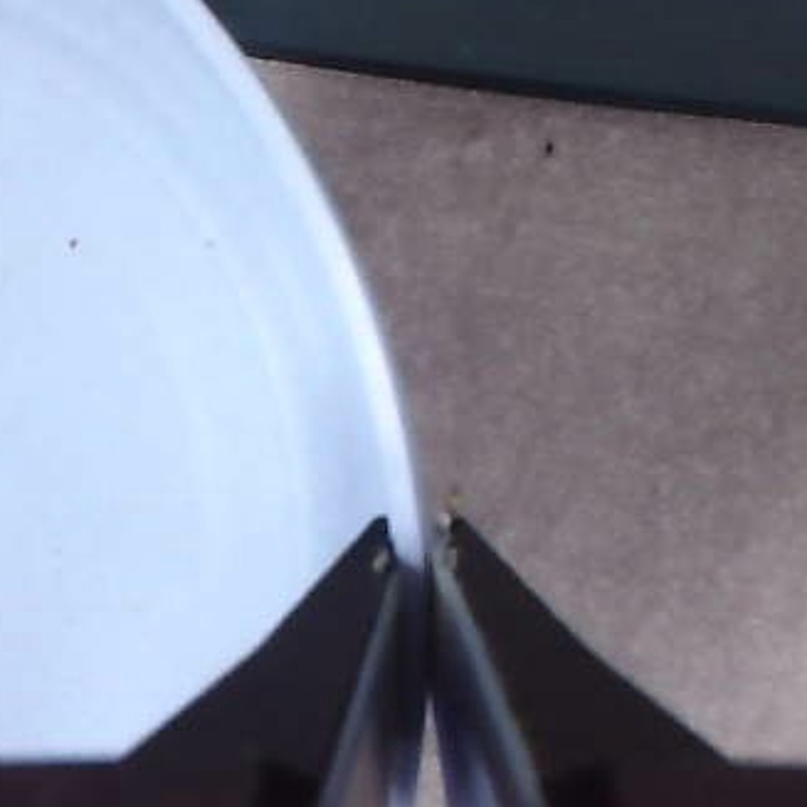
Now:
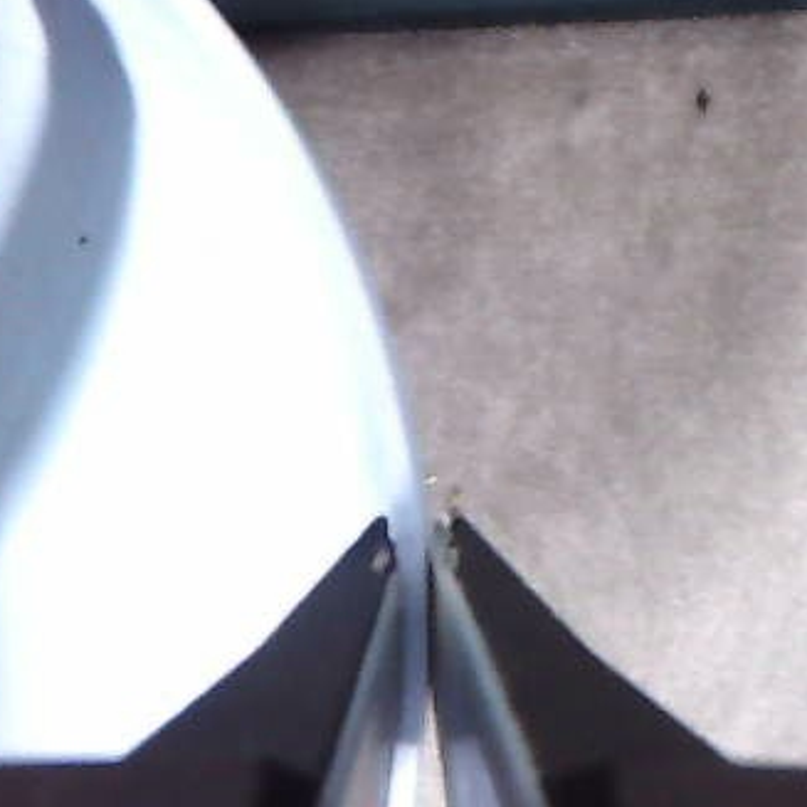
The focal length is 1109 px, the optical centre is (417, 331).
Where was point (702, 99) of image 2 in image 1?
[549, 145]
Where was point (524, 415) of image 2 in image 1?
[398, 326]
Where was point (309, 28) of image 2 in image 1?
[306, 59]
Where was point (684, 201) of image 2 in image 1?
[528, 204]
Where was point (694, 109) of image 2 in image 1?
[544, 150]
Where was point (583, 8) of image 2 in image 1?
[488, 78]
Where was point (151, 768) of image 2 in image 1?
on the gripper
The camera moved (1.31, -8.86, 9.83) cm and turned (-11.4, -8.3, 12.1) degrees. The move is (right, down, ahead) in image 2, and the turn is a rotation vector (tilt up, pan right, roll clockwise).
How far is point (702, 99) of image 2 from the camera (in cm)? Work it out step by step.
In image 1: (549, 145)
Lens distortion: small
Corrected for the turn = (549, 145) rotated by (11.4, 8.3, -12.1) degrees = (657, -144)
Disparity in y = -144 - 99 = -243 px
Pixels from centre = -144 - 331 = -475 px
Depth = (focal length * move down - pixels from centre * move ahead) / disparity = (1109 * (-8.86) - (-475) * 9.83) / (-243) = (-9825.74 - (-4669.25)) / (-243) = -5156.49 / (-243) = 21.2 cm
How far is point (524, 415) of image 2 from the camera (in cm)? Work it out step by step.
In image 1: (398, 326)
Lens distortion: small
Corrected for the turn = (398, 326) rotated by (11.4, 8.3, -12.1) degrees = (536, 89)
Disparity in y = 89 - 415 = -326 px
Pixels from centre = 89 - 331 = -242 px
Depth = (focal length * move down - pixels from centre * move ahead) / disparity = (1109 * (-8.86) - (-242) * 9.83) / (-326) = (-9825.74 - (-2378.86)) / (-326) = -7446.88 / (-326) = 22.8 cm
